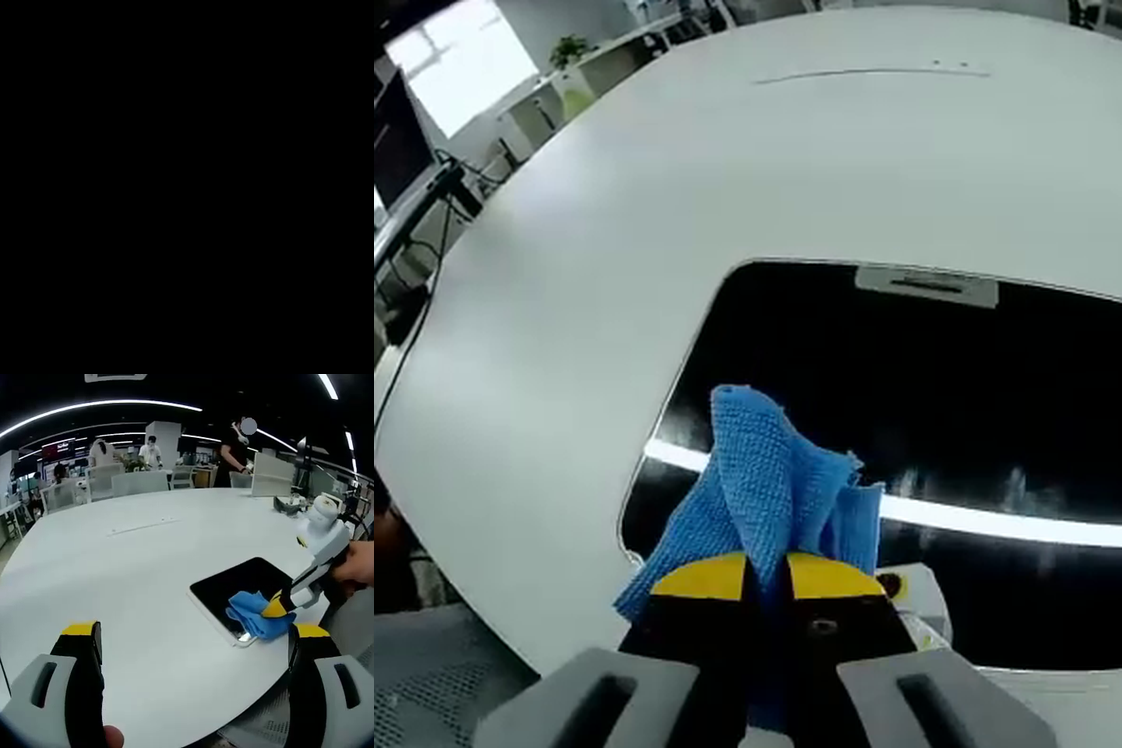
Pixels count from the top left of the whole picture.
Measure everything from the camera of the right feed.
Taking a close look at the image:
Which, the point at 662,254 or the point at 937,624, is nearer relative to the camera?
the point at 937,624

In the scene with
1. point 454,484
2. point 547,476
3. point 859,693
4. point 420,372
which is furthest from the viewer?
point 420,372

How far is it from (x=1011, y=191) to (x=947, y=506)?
20.1 centimetres

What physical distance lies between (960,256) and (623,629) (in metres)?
0.24

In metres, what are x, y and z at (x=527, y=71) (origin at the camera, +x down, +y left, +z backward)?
(-3.847, 2.747, -3.356)

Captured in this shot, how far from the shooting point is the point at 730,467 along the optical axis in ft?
0.37

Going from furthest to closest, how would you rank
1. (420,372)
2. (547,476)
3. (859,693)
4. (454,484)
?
1. (420,372)
2. (454,484)
3. (547,476)
4. (859,693)

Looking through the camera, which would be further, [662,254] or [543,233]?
[543,233]

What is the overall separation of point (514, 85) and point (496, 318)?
539.2 centimetres

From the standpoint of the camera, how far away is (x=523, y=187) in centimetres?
48.5

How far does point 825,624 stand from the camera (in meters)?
0.07

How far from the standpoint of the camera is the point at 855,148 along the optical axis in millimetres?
256

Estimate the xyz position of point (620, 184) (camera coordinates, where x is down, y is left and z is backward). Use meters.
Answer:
(-0.183, 0.121, -0.339)

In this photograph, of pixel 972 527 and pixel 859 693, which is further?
pixel 972 527

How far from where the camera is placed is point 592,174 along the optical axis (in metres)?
0.38

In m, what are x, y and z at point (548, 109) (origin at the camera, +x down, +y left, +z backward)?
(-3.207, 2.374, -3.574)

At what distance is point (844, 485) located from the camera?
0.376 feet

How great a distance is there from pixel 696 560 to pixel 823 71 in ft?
1.67

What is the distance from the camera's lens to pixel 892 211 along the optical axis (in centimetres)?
21.0

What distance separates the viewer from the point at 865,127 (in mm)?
270

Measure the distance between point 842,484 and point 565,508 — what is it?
0.14 metres

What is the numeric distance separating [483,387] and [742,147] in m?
0.29

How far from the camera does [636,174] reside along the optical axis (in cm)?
33.9
